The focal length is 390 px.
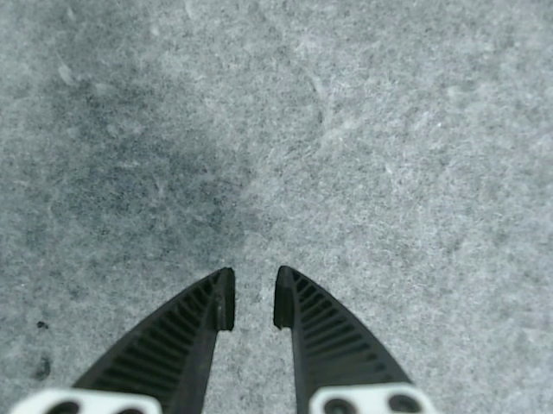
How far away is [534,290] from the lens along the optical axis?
14.9 centimetres

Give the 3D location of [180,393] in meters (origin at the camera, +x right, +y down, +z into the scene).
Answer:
(-0.018, 0.039, 0.079)

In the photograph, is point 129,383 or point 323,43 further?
point 323,43

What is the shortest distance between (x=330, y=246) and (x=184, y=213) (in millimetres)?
59

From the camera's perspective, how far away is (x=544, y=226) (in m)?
0.149

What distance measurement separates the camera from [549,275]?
149 mm

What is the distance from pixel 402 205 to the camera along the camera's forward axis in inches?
5.97

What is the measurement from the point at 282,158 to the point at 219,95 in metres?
0.036

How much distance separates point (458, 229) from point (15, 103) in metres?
0.183

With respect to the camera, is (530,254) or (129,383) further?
(530,254)

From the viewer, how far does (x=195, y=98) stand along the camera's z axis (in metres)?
0.156

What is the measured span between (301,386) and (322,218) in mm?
78

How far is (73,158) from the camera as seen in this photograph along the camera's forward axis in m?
0.158

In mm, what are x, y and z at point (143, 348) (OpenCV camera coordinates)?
(-29, 33, 89)

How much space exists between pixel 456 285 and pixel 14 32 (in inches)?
8.01

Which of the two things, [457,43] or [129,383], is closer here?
[129,383]

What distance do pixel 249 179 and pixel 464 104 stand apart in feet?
0.287

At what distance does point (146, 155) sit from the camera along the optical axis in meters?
0.157

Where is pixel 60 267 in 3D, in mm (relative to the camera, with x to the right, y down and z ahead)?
(-85, 26, 158)

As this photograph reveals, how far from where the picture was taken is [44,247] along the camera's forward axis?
0.521 feet

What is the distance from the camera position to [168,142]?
156mm
